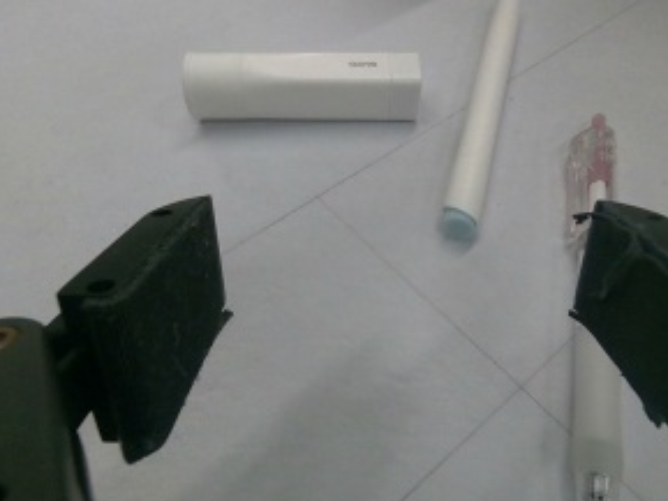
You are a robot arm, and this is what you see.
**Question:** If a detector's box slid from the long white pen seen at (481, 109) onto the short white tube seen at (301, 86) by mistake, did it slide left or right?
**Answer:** Left.

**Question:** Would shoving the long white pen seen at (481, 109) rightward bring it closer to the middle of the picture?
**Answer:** No.

